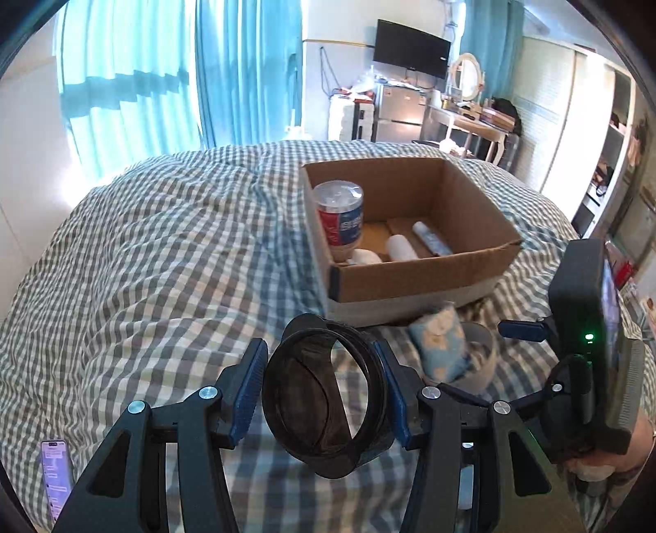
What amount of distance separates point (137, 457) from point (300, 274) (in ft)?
0.899

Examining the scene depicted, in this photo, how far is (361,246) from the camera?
13.54 inches

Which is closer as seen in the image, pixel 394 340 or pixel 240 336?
pixel 240 336

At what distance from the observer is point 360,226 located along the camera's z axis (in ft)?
0.996

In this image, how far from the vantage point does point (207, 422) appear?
0.199 feet

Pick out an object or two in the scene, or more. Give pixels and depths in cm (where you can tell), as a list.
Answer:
- red-and-blue can (340,219): 27.8 cm
- low white round tub (482,361)
- cardboard box (422,279): 20.2 cm
- round tinted lid (323,393): 10.8 cm
- checked bedspread (163,267): 22.0 cm
- blue flowered tissue pack (441,347): 22.0 cm

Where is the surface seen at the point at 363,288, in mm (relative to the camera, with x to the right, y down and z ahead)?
(36, 6, 201)

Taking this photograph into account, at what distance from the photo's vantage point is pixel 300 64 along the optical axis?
1533 millimetres

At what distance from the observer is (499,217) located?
0.231m

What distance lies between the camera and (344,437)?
0.096 meters

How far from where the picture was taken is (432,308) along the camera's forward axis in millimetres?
239

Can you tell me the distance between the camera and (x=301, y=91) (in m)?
1.699

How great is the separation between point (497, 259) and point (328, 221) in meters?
0.189

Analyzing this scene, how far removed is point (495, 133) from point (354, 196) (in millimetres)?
1621

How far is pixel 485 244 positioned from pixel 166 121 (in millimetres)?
1708

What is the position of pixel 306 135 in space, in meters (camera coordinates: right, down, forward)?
(-0.081, -1.016, 1.552)

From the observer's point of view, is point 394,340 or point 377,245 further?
point 377,245

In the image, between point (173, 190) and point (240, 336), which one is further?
point (173, 190)
